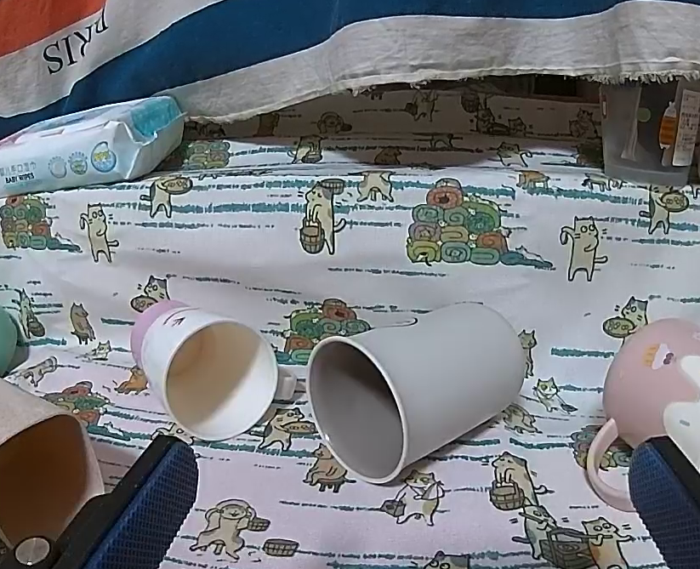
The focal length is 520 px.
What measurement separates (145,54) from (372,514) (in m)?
0.45

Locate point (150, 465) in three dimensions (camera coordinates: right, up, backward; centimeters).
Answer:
(-4.1, -3.6, -9.6)

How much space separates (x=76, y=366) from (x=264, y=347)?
20.5 centimetres

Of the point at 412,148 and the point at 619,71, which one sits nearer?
the point at 619,71

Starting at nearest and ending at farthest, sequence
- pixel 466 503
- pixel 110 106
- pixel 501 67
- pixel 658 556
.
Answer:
1. pixel 658 556
2. pixel 466 503
3. pixel 501 67
4. pixel 110 106

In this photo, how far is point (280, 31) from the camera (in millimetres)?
396

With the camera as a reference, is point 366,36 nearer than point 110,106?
Yes

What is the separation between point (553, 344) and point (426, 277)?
0.387 ft

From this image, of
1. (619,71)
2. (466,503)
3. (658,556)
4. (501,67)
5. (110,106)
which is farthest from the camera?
(110,106)

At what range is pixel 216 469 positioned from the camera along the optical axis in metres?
0.29

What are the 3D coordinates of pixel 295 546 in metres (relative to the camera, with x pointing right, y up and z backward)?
(-0.029, -0.126, -0.230)

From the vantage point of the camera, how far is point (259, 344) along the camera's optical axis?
0.33 meters

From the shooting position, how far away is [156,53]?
1.455 feet

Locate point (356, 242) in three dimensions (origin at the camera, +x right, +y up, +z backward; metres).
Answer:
(0.005, 0.031, -0.386)

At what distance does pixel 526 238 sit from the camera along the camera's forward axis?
37.5 cm

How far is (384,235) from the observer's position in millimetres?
383

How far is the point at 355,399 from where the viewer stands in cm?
32.1

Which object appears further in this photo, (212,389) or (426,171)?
(426,171)

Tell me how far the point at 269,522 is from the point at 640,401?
0.21 m

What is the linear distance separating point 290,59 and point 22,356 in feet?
1.25

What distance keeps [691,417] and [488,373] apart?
116 millimetres

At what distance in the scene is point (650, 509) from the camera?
0.287ft

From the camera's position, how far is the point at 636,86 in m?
0.33
